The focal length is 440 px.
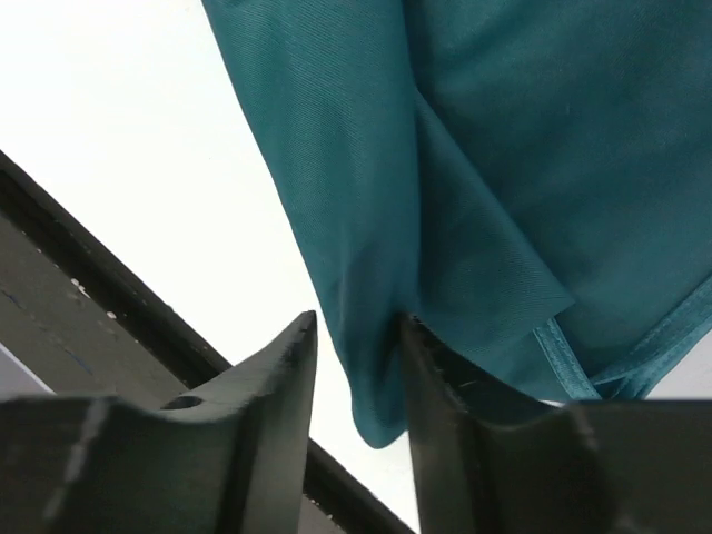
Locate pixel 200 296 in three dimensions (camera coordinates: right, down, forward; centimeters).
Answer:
(-8.4, 1.4, 22.8)

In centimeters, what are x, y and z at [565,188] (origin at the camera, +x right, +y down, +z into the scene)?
(6.5, -2.6, 13.8)

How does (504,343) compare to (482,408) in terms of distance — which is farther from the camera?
(504,343)

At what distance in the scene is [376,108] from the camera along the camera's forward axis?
0.12 m

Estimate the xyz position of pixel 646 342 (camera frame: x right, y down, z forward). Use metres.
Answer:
(0.097, 0.024, 0.146)

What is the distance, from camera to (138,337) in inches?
10.39

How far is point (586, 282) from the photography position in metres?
0.15

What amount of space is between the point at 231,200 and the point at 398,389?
4.31 inches

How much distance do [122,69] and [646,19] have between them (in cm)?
19.4

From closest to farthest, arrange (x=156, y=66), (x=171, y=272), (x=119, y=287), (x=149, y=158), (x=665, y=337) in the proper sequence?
(x=665, y=337) < (x=156, y=66) < (x=149, y=158) < (x=171, y=272) < (x=119, y=287)

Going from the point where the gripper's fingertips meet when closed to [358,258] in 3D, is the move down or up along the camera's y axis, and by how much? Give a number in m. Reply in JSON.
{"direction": "up", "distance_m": 0.020}

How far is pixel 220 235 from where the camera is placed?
0.672ft

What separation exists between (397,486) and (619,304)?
153 millimetres

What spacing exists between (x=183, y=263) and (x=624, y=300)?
197 mm

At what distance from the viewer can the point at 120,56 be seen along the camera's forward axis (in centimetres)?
18.3

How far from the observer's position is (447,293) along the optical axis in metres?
0.16

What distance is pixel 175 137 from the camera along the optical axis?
0.19 meters

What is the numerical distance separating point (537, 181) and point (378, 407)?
0.306ft

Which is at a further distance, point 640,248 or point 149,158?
point 149,158

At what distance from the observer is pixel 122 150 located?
0.21 meters

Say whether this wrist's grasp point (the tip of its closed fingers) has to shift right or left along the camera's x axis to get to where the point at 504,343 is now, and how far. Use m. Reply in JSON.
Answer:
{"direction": "right", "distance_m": 0.052}

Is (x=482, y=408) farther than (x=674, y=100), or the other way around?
(x=674, y=100)

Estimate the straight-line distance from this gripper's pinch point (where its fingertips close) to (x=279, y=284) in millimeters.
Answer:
66

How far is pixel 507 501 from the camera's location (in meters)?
0.05

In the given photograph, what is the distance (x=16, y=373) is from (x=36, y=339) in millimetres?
63

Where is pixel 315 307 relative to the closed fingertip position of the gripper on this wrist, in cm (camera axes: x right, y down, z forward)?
(-2.0, 0.0, 5.2)

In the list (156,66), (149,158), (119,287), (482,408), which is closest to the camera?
(482,408)
